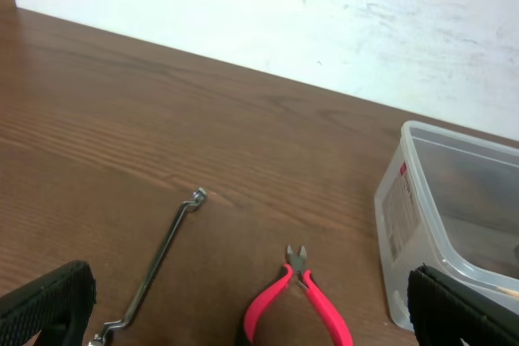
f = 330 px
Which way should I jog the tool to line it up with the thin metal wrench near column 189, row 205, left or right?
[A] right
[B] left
B
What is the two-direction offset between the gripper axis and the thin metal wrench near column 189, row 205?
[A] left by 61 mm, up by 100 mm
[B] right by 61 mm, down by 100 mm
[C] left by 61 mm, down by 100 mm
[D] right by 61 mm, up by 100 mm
C
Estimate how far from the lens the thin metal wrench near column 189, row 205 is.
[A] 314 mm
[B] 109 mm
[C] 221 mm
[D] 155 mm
A
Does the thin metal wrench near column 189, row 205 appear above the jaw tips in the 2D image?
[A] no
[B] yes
B
